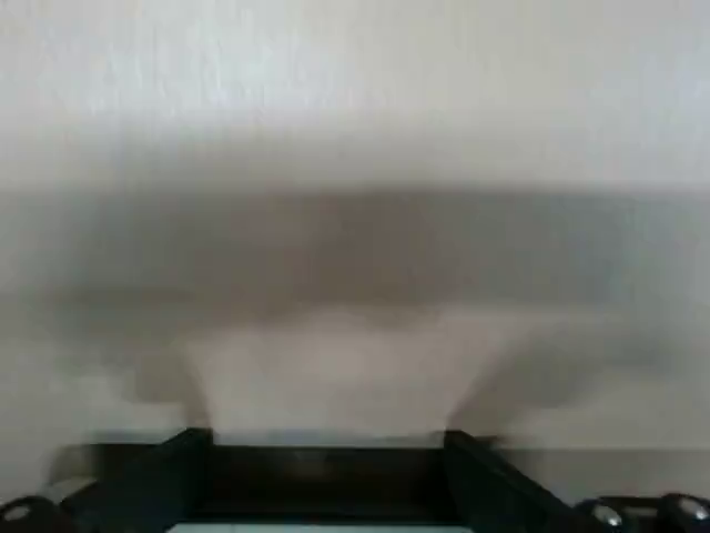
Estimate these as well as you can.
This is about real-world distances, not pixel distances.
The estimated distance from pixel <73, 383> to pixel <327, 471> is 80 mm.
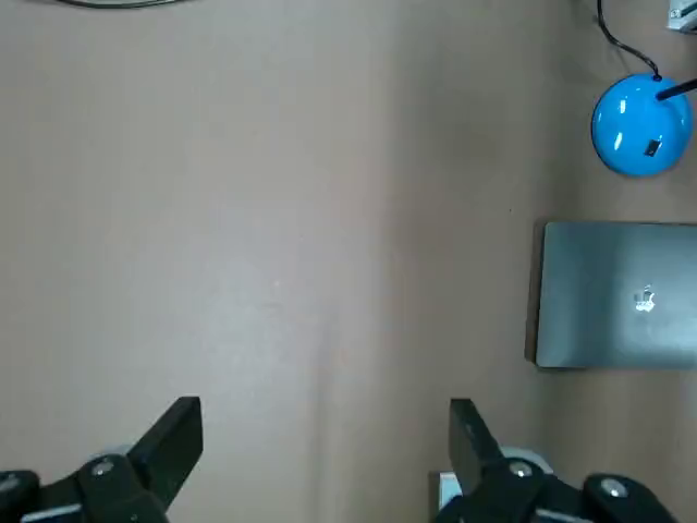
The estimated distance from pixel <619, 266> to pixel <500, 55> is 345 mm.
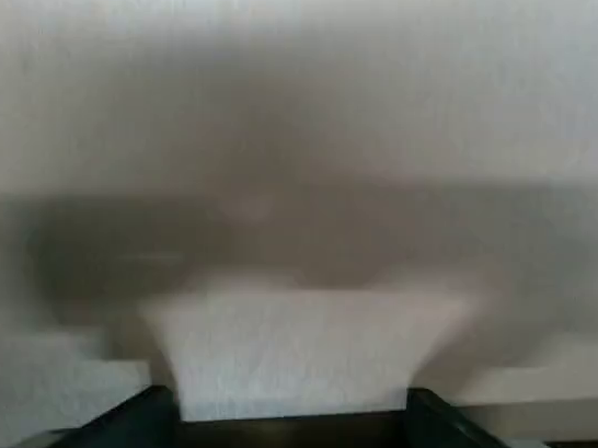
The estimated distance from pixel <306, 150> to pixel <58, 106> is 65 mm.
